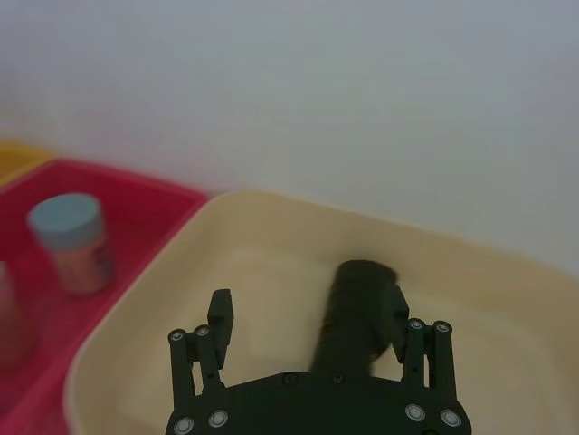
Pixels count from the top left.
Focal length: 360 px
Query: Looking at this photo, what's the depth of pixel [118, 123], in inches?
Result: It's roughly 14.5 inches from the lens.
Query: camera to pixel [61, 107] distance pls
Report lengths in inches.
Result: Around 14.7 inches.
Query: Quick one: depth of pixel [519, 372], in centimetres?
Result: Around 31.8 centimetres.
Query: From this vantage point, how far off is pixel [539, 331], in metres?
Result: Around 0.340 metres.
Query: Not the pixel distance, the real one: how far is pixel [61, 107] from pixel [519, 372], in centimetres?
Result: Straight line: 52.0 centimetres.
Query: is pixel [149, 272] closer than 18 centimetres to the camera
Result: no
